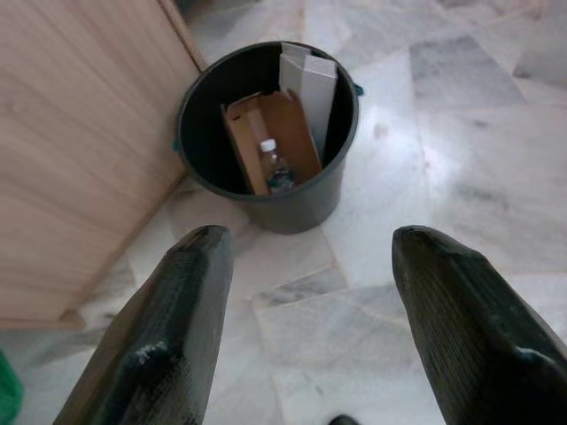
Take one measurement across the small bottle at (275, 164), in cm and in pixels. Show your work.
Real size ≈ 4.8 cm
Edges: (263, 169), (284, 161)
Apparent size = √((284 − 263)² + (169 − 161)²) = 22 px
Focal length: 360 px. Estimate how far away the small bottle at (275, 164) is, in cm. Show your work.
Distance from the camera = focal length × real size / apparent size = 360 × 4.8 / 22 = 78.5 cm
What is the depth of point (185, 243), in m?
0.081
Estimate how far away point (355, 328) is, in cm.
68.7
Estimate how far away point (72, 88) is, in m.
0.482
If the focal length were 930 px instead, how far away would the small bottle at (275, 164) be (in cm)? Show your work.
Distance from the camera = focal length × real size / apparent size = 930 × 4.8 / 22 = 202.9 cm
